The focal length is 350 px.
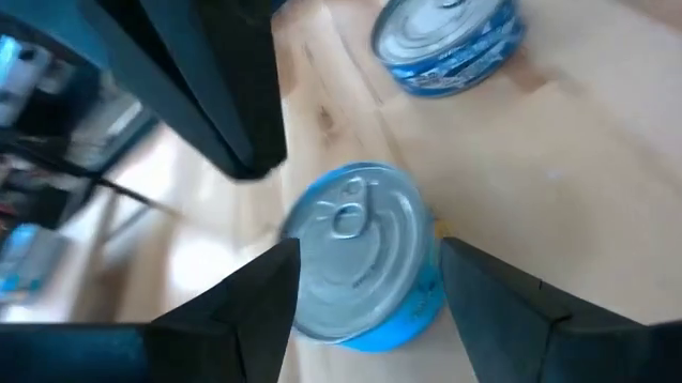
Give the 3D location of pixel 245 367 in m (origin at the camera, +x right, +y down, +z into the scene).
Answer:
(-0.017, 0.031, 0.061)

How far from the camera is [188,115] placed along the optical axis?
0.228 ft

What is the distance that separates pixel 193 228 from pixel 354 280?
21.3 cm

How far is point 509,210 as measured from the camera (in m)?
0.133

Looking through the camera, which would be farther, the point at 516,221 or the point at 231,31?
the point at 516,221

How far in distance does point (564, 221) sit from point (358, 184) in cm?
7.4

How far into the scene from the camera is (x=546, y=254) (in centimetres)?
11.9

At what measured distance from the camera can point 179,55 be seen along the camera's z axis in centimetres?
6.2

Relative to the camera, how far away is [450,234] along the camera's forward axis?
14.4 centimetres

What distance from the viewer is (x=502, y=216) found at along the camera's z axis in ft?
0.440

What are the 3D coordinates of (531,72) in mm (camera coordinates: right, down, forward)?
(85, -53, 154)

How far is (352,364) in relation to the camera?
0.146m

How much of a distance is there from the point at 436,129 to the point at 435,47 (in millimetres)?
40

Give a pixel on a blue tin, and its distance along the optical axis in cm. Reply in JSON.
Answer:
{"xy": [368, 256], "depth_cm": 11.3}

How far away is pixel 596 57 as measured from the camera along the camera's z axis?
13.8 centimetres

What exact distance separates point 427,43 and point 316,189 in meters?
0.099

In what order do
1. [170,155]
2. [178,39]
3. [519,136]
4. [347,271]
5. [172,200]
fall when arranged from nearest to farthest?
[178,39], [347,271], [519,136], [172,200], [170,155]

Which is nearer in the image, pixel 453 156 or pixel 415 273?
pixel 415 273
